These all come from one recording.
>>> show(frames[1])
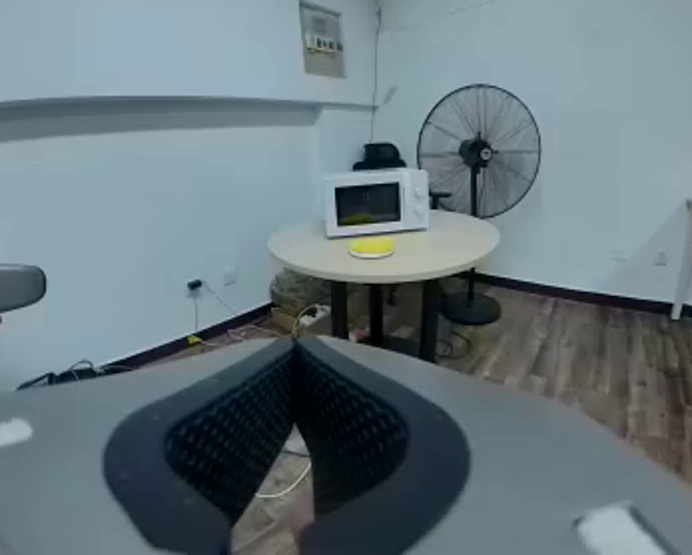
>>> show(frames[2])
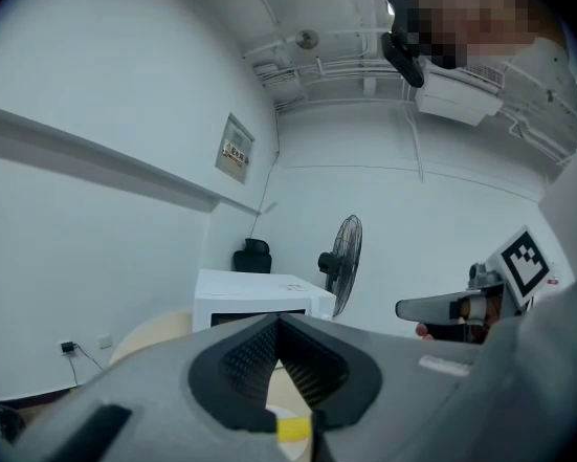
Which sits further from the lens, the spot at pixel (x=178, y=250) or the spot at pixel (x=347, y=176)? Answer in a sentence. That's the spot at pixel (x=347, y=176).
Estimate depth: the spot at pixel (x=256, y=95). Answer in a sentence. It's roughly 4.9 feet from the lens.
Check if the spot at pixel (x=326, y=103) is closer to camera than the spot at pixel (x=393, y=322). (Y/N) N.
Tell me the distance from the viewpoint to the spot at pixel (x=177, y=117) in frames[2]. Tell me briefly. Around 2.5 feet.
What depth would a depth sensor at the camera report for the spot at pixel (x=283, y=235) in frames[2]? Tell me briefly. Roughly 6.1 feet.
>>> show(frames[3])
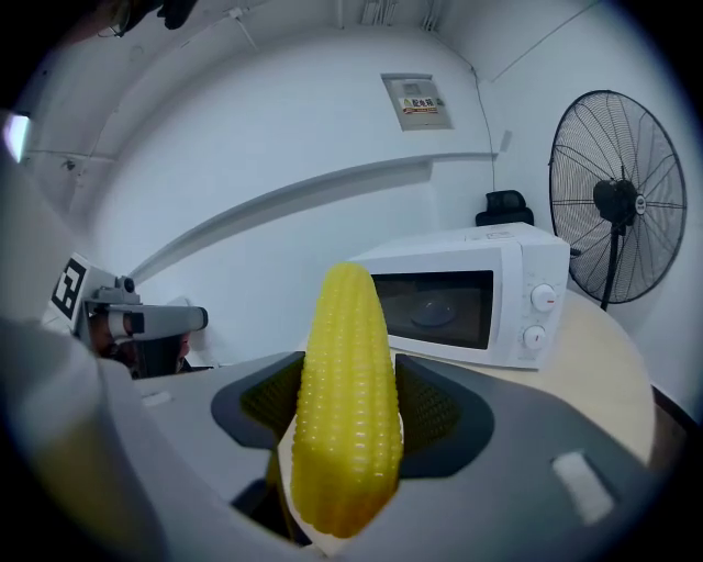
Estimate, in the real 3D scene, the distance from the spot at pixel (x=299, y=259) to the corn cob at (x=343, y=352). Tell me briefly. 4.1 feet
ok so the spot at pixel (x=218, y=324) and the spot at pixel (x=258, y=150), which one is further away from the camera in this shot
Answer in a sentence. The spot at pixel (x=218, y=324) is farther.
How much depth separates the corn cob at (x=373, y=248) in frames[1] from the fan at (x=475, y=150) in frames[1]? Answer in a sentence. The fan at (x=475, y=150) in frames[1] is 2.0 feet farther back.
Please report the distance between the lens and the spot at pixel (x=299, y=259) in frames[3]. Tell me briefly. Estimated at 4.1 feet.
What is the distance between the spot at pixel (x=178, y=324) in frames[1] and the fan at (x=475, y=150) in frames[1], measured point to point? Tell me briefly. roughly 6.8 feet
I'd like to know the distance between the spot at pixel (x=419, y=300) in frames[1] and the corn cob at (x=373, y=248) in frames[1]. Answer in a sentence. My estimate is 4.3 feet.
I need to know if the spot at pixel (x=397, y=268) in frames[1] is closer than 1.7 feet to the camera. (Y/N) N.
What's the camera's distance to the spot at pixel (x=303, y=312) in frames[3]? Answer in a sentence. The depth is 4.4 feet.
